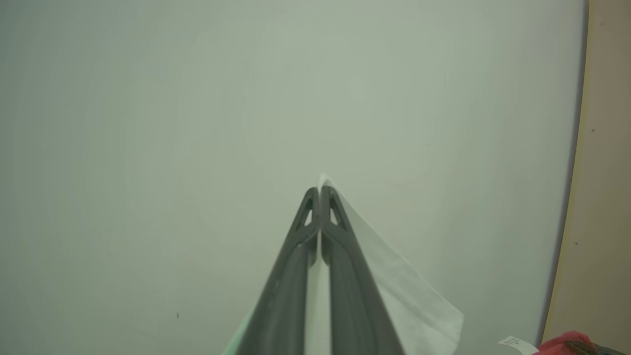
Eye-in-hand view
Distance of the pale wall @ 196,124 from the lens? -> 43.1 centimetres
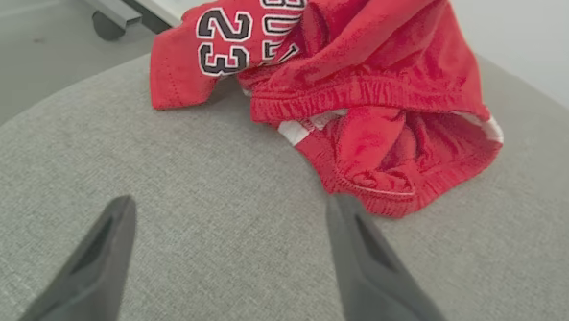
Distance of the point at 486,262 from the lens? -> 27.6 centimetres
